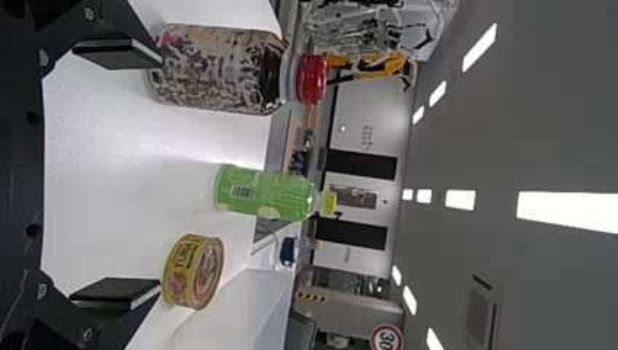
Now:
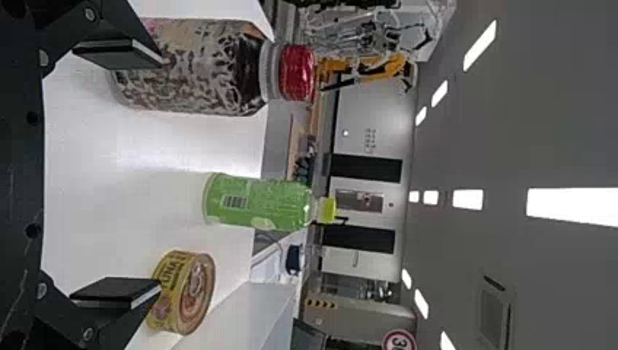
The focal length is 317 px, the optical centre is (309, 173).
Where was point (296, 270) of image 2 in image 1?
[290, 261]
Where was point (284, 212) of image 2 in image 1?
[289, 202]
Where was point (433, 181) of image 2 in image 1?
[427, 180]
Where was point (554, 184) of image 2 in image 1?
[544, 188]
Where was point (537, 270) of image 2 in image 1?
[523, 271]
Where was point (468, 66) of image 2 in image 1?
[467, 67]
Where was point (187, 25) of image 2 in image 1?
[217, 34]
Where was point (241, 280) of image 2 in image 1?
[242, 266]
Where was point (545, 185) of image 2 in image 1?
[537, 188]
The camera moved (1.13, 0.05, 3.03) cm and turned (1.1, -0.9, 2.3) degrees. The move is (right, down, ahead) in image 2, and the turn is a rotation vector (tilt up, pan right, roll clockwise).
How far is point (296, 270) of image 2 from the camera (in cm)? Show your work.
In image 1: (290, 261)
Lens distortion: small
Corrected for the turn = (290, 261) rotated by (-1.1, 0.9, -2.3) degrees = (299, 268)
Parallax in x = 299 − 296 = 3 px, too small to triangulate
Depth by eye ≈ 142.8 cm
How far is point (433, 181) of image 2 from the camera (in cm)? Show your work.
In image 1: (427, 180)
Lens distortion: small
Corrected for the turn = (427, 180) rotated by (-1.1, 0.9, -2.3) degrees = (433, 181)
Parallax in x = 433 − 433 = 0 px, too small to triangulate
Depth by eye ≈ 610.8 cm
